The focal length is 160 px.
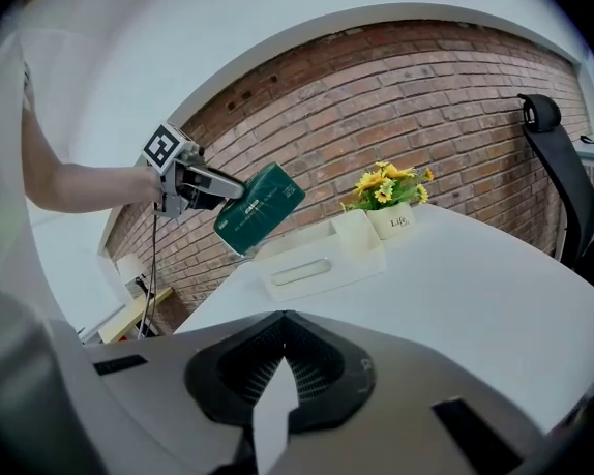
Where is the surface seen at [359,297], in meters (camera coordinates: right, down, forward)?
(0.105, 0.099, 0.243)

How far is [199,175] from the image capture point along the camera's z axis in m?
0.213

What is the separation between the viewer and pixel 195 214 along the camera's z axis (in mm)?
677

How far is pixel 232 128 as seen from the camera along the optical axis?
1.683 feet

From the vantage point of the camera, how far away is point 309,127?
47.1cm

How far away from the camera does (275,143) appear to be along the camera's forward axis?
509 mm

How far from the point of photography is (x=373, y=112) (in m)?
0.414

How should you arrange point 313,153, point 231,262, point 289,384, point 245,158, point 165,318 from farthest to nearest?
point 165,318
point 231,262
point 245,158
point 313,153
point 289,384

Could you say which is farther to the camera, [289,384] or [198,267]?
[198,267]

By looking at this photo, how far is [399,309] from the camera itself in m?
0.185

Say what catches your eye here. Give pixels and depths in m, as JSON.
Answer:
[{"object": "cream holder", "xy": [316, 263], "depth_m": 0.279}]

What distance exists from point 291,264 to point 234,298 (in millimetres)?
241

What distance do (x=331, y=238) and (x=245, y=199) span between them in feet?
0.511

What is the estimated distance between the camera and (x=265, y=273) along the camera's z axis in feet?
0.975

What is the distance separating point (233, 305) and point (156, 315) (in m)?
1.751

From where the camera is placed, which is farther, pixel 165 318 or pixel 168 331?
pixel 168 331

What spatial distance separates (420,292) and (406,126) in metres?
0.530

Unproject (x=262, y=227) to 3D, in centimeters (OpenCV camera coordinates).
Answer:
(-5.7, -1.7, 25.2)
